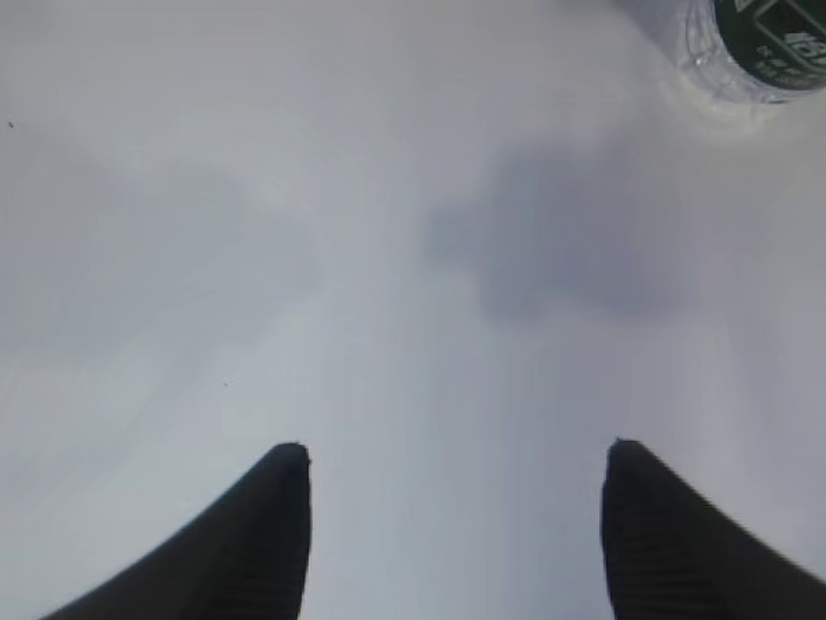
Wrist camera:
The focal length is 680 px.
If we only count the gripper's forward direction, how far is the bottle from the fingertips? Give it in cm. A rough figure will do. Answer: 14 centimetres
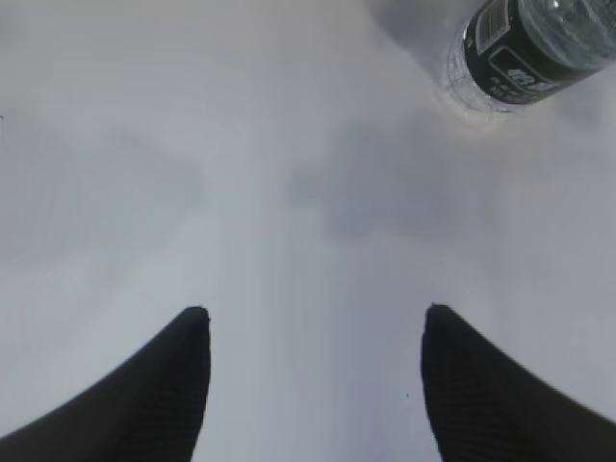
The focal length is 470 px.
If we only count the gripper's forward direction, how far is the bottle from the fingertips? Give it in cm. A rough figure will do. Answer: 12 centimetres
